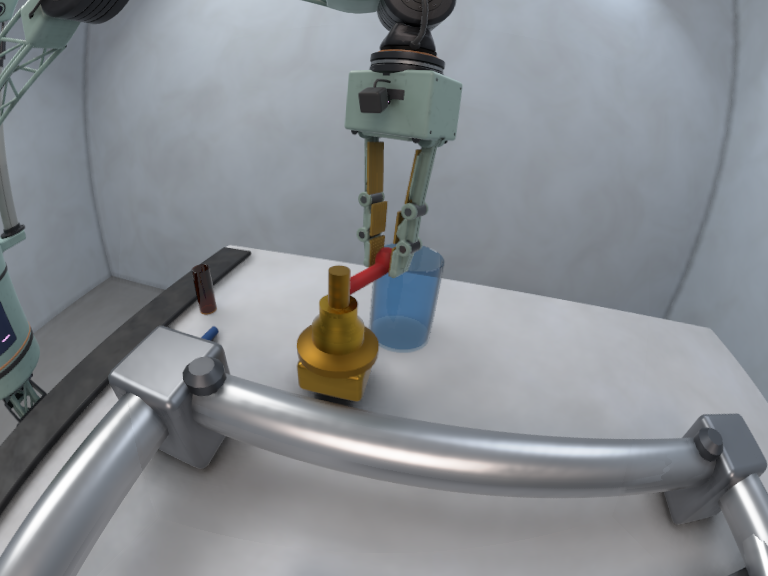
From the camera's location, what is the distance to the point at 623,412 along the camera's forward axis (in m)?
0.442

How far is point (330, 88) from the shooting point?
1.378 meters

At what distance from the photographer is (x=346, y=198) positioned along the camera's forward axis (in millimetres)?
1633

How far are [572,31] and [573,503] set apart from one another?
5.572 feet

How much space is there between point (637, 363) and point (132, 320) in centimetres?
101.1

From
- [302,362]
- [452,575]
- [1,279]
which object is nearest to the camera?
[452,575]

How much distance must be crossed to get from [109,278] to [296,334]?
277.1 cm

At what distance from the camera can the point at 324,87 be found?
4.526ft

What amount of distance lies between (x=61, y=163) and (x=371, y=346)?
2729mm

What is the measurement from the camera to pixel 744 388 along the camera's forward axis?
0.462 meters

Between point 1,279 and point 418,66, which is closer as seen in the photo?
point 418,66

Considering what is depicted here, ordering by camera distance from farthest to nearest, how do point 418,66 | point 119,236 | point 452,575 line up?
point 119,236
point 418,66
point 452,575

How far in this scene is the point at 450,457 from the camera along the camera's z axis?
0.263 meters

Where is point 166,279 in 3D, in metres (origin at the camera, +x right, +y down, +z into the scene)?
(-1.607, -0.063, 2.140)

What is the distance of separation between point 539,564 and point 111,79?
9.542ft

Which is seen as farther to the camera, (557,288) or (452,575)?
(557,288)

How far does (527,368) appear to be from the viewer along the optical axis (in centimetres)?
53.7

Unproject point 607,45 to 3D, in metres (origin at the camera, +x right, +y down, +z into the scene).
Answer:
(1.020, -1.107, 1.017)

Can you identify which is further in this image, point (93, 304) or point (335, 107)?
point (93, 304)

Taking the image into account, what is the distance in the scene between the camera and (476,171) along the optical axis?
145.5cm

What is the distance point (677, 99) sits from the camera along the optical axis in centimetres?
102.6

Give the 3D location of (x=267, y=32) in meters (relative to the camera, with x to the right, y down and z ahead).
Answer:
(-0.576, -1.263, 1.265)

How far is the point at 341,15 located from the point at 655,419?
1.798m
